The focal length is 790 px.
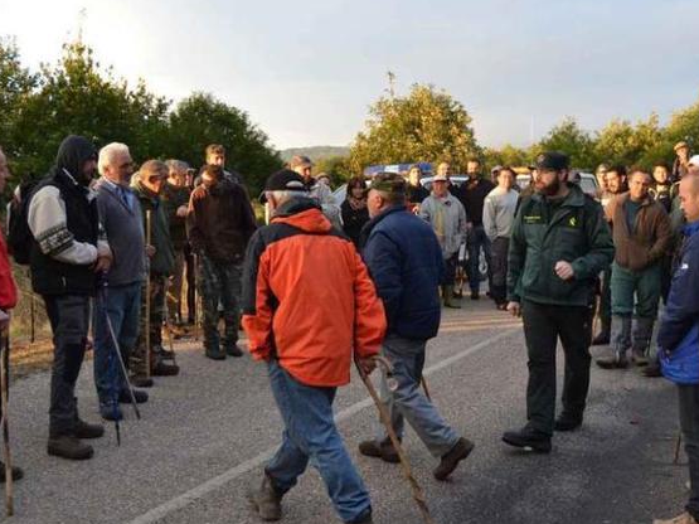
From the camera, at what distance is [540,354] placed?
18.5ft

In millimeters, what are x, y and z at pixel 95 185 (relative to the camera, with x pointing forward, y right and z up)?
(6659, -2066, 625)

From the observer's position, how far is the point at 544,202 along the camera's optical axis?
5859 mm

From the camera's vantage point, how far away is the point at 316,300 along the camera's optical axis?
402 cm

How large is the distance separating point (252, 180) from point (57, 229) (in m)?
40.3

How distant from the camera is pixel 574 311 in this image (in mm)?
5649

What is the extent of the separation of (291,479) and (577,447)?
93.4 inches

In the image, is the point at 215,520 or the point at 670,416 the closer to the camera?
the point at 215,520

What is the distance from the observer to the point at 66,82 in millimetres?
30954

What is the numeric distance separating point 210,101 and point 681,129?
1204 inches

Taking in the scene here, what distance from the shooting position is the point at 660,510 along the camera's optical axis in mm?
4607

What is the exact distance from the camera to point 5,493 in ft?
16.3

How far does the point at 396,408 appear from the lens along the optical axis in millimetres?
5340

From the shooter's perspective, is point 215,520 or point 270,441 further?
point 270,441

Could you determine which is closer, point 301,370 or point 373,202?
point 301,370

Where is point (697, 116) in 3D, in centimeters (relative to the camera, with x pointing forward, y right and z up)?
(5136, 2345, 982)

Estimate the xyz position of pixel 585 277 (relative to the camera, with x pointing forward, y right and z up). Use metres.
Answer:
(5.52, 1.68, -0.11)

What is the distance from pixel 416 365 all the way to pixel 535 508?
4.07 feet

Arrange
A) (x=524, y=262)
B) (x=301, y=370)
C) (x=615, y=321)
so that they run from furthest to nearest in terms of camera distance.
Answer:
(x=615, y=321), (x=524, y=262), (x=301, y=370)

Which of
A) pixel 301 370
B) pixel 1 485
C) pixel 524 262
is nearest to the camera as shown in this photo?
pixel 301 370

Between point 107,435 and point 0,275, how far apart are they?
5.35 feet

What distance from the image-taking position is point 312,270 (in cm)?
401

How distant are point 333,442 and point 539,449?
2064mm
